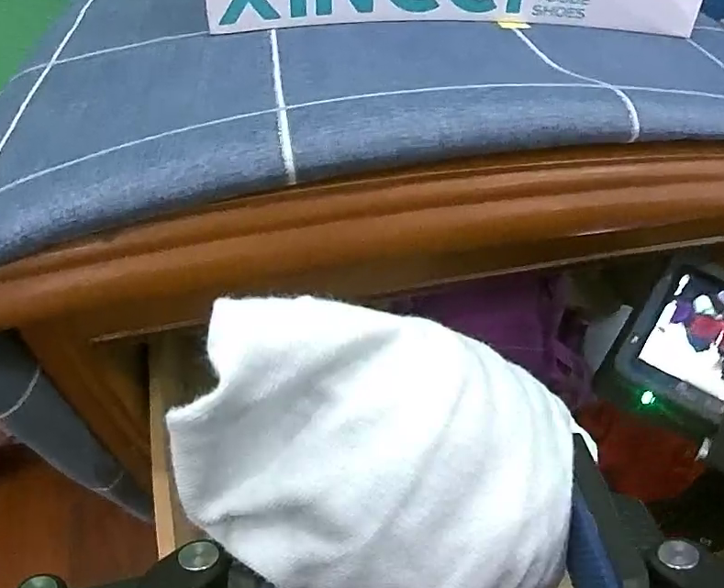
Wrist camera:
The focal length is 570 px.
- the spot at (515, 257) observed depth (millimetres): 253
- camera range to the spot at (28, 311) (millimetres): 176
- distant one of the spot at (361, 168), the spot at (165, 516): spot at (165, 516)
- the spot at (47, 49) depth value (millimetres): 277
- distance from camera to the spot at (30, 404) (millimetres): 249
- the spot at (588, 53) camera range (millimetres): 253
